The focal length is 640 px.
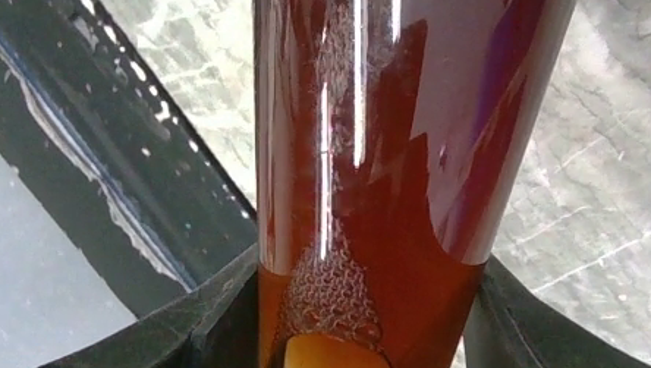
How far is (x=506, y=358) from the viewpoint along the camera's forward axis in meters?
0.08

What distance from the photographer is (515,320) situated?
0.09 meters

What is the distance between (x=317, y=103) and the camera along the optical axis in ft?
0.33

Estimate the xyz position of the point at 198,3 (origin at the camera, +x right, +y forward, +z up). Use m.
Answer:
(-0.054, 0.280, 0.078)

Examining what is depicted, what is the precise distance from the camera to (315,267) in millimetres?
108

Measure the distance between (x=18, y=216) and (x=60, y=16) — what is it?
0.13m

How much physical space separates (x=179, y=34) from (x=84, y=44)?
56mm

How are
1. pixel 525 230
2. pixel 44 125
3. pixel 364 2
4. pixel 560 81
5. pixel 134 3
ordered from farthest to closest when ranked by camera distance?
pixel 44 125 > pixel 134 3 > pixel 525 230 > pixel 560 81 > pixel 364 2

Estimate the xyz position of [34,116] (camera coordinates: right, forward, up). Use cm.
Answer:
(-14.8, 34.3, 3.5)

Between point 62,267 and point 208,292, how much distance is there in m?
0.31

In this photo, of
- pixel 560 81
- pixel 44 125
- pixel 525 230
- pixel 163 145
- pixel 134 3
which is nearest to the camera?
pixel 560 81

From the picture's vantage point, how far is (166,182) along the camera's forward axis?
330 millimetres

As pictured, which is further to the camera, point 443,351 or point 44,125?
point 44,125

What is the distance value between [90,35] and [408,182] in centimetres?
25.5

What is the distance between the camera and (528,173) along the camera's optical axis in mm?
247

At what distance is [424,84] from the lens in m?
0.10

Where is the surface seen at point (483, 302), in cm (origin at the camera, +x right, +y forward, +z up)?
(2.7, 10.6, -2.0)

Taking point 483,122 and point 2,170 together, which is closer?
point 483,122

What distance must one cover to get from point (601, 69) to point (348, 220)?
0.16 metres

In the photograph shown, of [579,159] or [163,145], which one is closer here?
[579,159]

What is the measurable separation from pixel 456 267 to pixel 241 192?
215mm

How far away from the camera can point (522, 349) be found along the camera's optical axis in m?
0.08

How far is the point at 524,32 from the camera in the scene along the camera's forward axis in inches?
3.92
